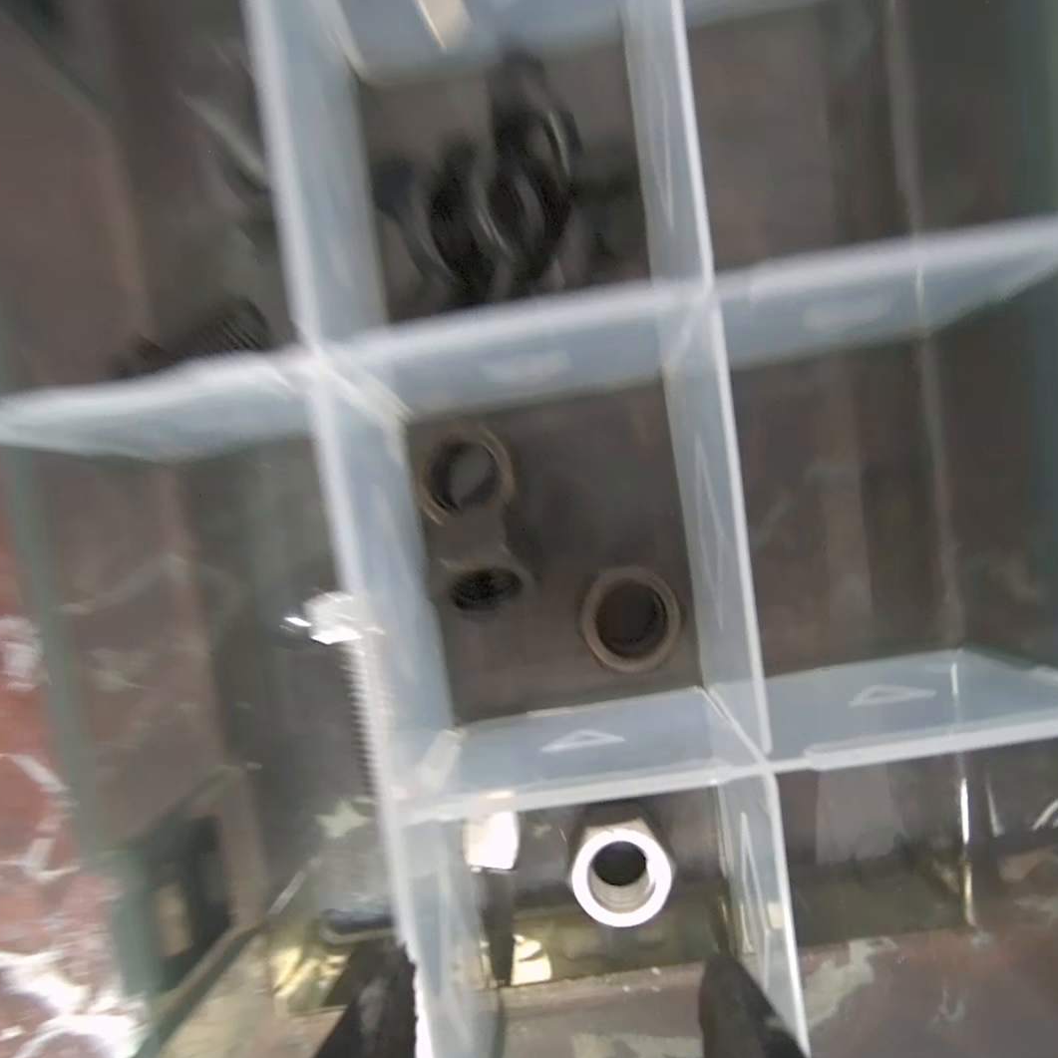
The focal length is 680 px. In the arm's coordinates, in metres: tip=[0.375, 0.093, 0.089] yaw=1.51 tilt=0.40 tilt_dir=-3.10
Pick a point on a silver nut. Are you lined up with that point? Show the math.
Silver nut: pixel (620, 880)
Where the gripper would land: (558, 787)
Error right in the image ≈ 0.016 m
Error up in the image ≈ -0.020 m
Image right, in the arm's axes = (cos(yaw), sin(yaw)) = (cos(1.51), sin(1.51)) = (0.061, 0.998)
Image up, in the arm's axes = (-sin(yaw), cos(yaw)) = (-0.998, 0.061)
Move = error right * image right + error up * image up = 0.016 * (0.061, 0.998) + (-0.020) * (-0.998, 0.061) = (0.021, 0.015) m
New position = tip + move = (0.375, 0.093) + (0.021, 0.015) = (0.396, 0.108) m
Distance to move = sqrt(0.021^2 + 0.015^2) = 0.026 m
Lined up (within 0.02 m)? 0.026 >= 0.02, so no
